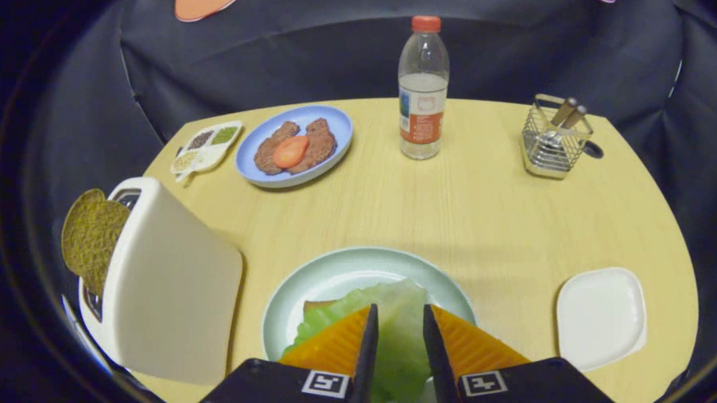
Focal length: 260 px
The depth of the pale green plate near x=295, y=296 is 0.251 m.
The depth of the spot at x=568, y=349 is 0.151 m.
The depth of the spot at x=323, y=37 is 0.501 m.
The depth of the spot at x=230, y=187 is 0.402 m.
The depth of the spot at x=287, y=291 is 0.247 m.
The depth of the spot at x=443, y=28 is 0.435 m.
